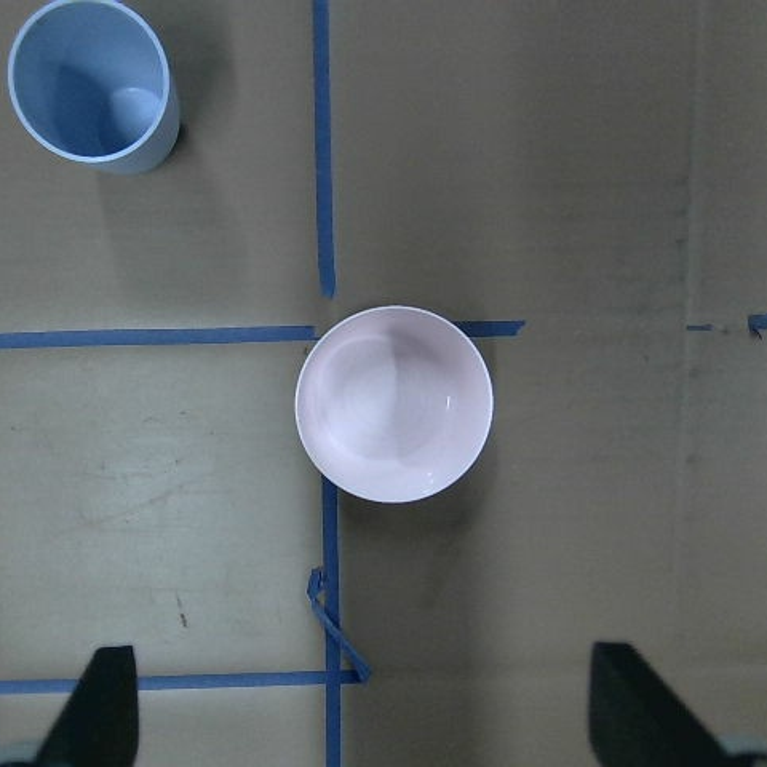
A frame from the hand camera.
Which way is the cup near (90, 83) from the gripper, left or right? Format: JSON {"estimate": "left"}
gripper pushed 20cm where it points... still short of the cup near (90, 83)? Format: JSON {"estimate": true}
